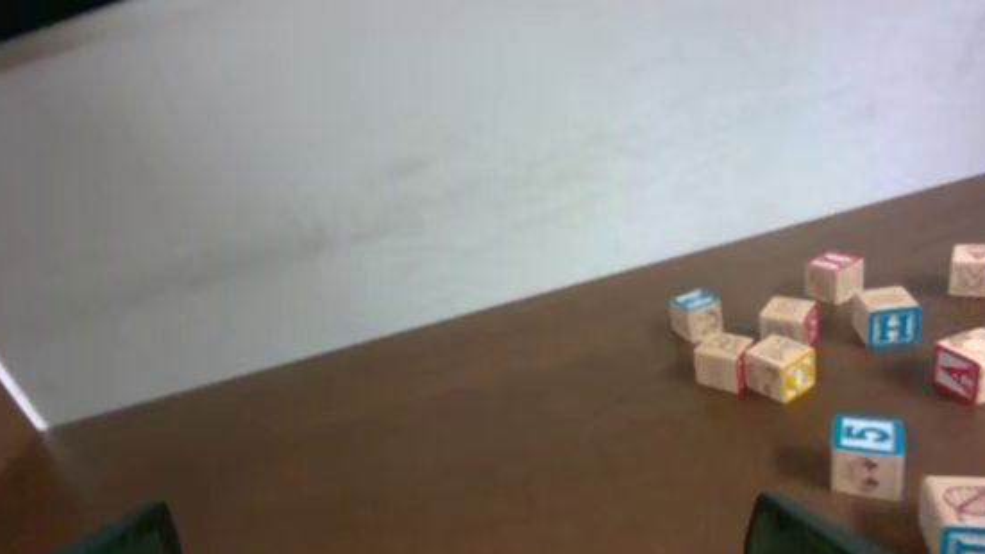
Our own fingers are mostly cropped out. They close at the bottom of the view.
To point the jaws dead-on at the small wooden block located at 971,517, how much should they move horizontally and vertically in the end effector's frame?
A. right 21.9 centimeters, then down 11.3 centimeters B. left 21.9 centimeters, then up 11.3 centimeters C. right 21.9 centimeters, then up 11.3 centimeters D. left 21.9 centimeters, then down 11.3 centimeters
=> A.
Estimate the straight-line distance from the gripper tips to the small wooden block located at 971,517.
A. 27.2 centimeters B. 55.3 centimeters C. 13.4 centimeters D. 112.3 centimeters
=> A.
